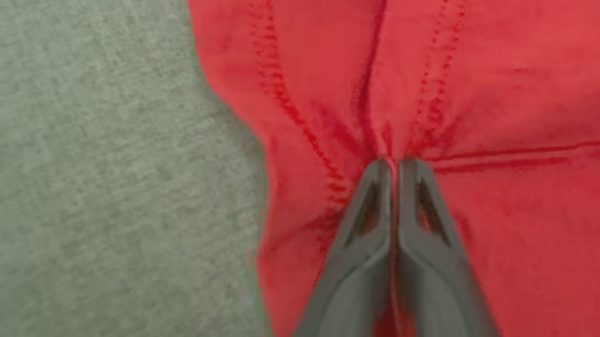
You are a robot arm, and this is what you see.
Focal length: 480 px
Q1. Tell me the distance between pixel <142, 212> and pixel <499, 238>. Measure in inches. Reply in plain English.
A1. The vector from pixel <142, 212> to pixel <499, 238> has a length of 3 inches.

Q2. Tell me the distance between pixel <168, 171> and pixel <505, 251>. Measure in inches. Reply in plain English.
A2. The vector from pixel <168, 171> to pixel <505, 251> has a length of 3 inches.

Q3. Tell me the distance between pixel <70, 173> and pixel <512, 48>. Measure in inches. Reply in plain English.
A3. The vector from pixel <70, 173> to pixel <512, 48> has a length of 4 inches.

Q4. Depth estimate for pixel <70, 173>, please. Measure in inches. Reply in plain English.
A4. Pixel <70, 173> lies at roughly 4 inches from the camera.

